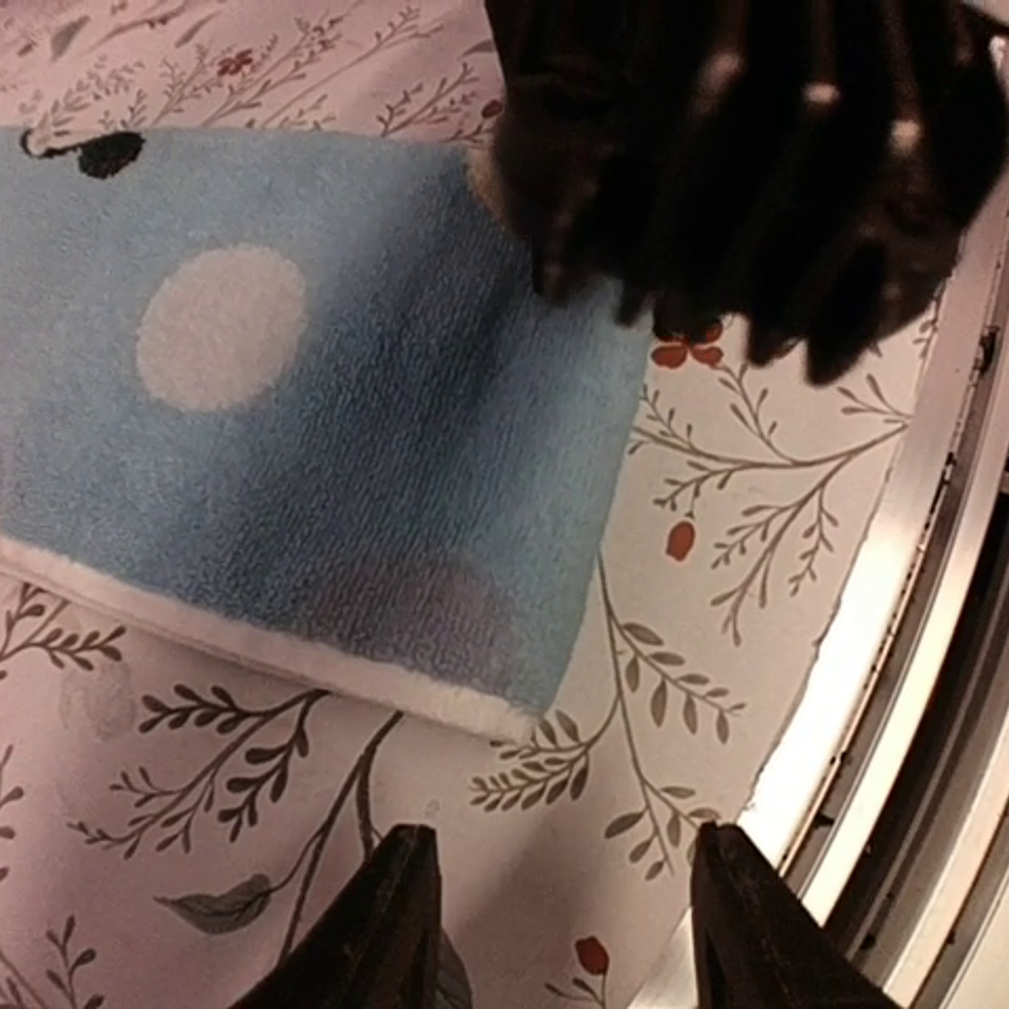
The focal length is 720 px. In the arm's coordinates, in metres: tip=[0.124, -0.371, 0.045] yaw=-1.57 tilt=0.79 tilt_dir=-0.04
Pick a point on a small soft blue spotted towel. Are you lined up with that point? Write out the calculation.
Small soft blue spotted towel: at (242, 387)
Going straight down, the gripper lands at: (560, 827)
Gap right in the picture ≈ -0.073 m
Gap up in the picture ≈ 0.091 m
Picture right, in the arm's axes = (cos(yaw), sin(yaw)) = (cos(-1.57), sin(-1.57)) = (0.001, -1.000)
Picture up, in the arm's axes = (-sin(yaw), cos(yaw)) = (1.000, 0.001)
Move = gap right × picture right + gap up × picture up = -0.073 × (0.001, -1.000) + 0.091 × (1.000, 0.001) = (0.091, 0.073) m
Target = tip + move = (0.124, -0.371) + (0.091, 0.073) = (0.215, -0.298) m
Distance to move = √(0.091² + 0.073²) = 0.117 m
Lined up (within 0.02 m)? 0.117 ≥ 0.02, so no
